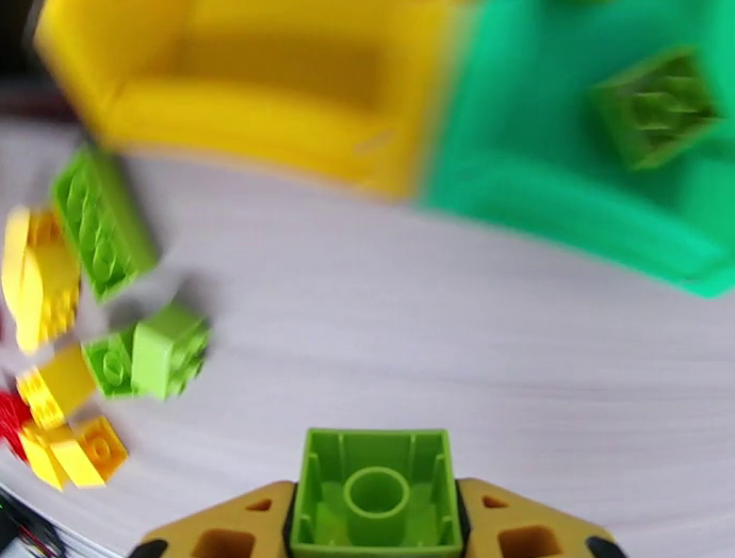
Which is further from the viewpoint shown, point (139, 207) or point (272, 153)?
point (139, 207)

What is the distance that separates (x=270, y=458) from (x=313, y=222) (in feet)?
0.410

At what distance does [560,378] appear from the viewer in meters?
0.178

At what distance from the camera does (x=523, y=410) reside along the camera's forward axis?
0.185 metres

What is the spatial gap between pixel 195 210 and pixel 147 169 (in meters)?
0.032

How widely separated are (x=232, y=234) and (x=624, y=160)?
16.1 cm

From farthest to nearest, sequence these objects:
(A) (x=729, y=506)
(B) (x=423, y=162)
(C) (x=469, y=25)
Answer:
(A) (x=729, y=506)
(B) (x=423, y=162)
(C) (x=469, y=25)

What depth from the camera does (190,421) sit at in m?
0.218

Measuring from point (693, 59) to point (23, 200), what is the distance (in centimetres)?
33.5

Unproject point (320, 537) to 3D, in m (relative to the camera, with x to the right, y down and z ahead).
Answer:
(-0.010, 0.052, 0.080)

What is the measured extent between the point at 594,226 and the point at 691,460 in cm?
17.1

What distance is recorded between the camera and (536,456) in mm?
191

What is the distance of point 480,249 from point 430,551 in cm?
12.3

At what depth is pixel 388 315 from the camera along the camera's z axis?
0.182 m

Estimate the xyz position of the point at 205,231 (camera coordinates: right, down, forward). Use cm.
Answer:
(-7.0, -2.0, 18.5)

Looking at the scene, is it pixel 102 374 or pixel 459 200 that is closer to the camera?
pixel 459 200

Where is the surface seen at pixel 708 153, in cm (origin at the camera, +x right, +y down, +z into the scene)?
(13.4, -5.0, 13.1)

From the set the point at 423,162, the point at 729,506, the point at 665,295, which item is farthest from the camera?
the point at 729,506

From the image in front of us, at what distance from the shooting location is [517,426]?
0.188 metres

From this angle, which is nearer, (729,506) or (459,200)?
(459,200)

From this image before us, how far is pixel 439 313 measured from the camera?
0.586 ft

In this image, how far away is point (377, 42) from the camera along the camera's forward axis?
0.483ft

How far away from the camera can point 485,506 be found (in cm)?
7.6
